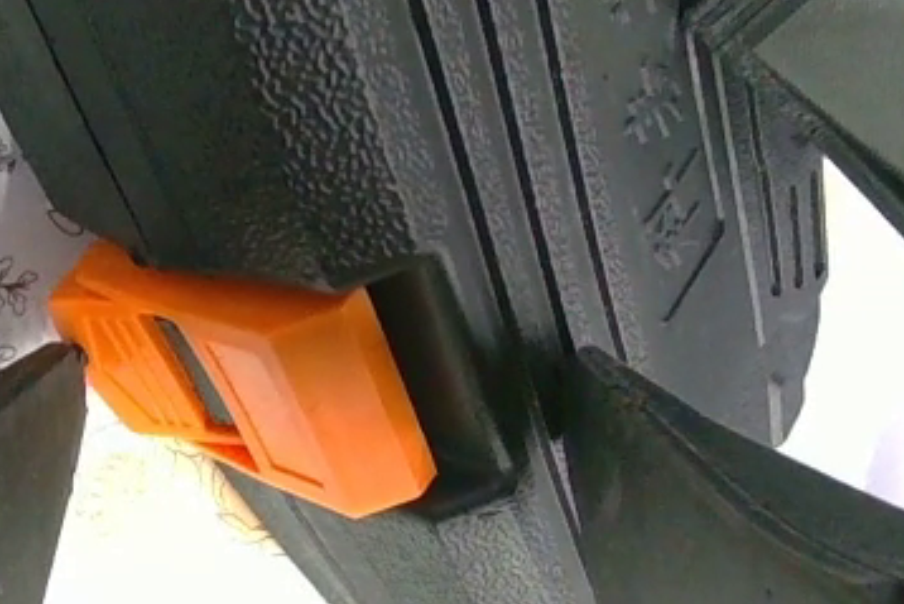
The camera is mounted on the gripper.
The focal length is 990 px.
Robot, is the plain orange latch under 5.1 cm from your finger tips? (yes/no)
Yes
